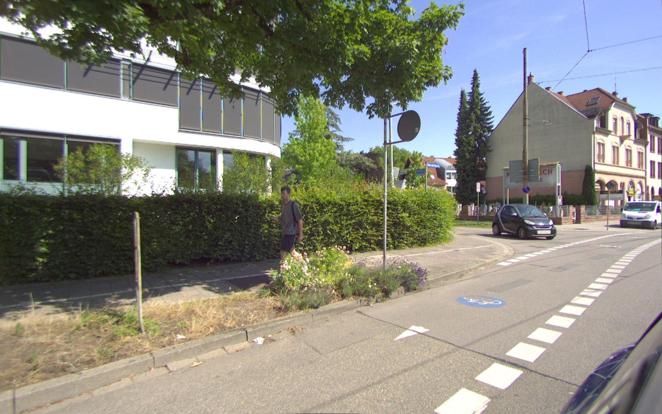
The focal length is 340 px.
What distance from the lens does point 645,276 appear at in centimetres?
704

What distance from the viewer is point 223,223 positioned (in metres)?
8.05

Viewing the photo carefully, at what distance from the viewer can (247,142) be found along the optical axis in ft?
55.5

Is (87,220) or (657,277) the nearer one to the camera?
(87,220)

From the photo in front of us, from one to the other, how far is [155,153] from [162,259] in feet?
30.7

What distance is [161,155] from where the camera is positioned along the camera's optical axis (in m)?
15.3

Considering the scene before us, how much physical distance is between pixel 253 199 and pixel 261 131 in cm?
986

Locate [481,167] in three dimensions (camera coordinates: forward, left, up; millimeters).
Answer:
(45918, -20756, 4540)

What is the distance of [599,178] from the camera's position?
3661 centimetres

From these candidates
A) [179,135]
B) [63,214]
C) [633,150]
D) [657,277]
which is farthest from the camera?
[633,150]

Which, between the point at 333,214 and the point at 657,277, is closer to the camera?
the point at 657,277

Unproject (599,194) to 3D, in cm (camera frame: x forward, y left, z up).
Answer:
(3847, -3062, 92)

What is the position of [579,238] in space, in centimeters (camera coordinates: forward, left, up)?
(1494, -1103, -150)

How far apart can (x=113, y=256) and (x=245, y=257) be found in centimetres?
280

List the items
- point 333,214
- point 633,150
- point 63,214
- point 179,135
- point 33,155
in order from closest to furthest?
point 63,214 < point 333,214 < point 179,135 < point 33,155 < point 633,150

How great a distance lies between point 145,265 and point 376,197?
650 cm

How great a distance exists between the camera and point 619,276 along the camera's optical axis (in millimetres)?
7009

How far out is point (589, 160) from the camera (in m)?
36.5

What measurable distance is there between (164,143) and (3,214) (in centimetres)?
984

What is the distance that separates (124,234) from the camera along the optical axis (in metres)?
6.93

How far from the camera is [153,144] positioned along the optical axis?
15146mm

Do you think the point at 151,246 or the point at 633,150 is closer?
the point at 151,246

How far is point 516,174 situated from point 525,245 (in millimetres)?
14017
